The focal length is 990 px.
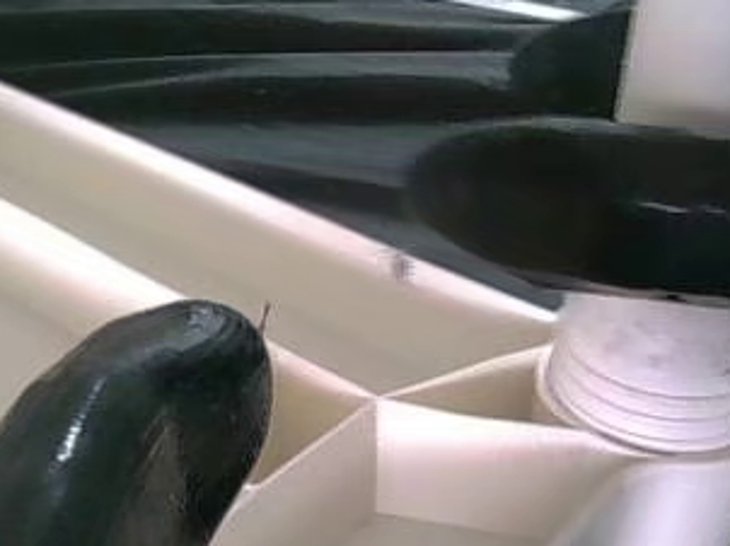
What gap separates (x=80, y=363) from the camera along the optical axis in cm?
8.1

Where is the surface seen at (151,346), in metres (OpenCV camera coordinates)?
(-0.018, 0.006, 0.083)

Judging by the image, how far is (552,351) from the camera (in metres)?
0.24

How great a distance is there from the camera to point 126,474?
70 millimetres

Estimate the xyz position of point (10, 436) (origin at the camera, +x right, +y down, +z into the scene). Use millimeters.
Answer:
(-26, 12, 74)

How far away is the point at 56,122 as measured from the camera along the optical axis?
1.214ft

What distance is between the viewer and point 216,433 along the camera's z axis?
0.283 ft

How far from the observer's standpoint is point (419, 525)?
241 mm

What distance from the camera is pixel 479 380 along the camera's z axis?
9.77 inches

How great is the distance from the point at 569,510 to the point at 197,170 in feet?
0.56

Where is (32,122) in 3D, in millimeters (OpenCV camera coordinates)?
(-126, -57, 379)

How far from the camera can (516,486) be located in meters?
0.23

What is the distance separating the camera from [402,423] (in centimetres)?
23.1

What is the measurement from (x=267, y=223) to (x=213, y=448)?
22.3 cm
